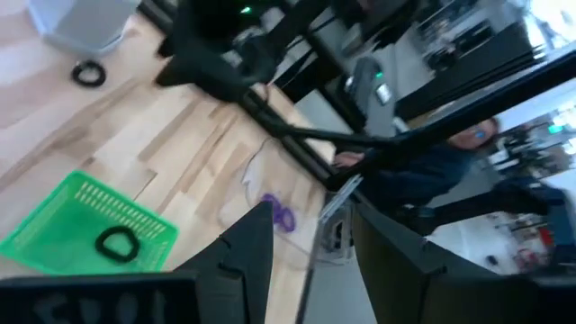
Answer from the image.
the basket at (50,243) side relative to gripper (left/right) - Left.
forward reach from the jaw tips to the basket - 21.0 cm.
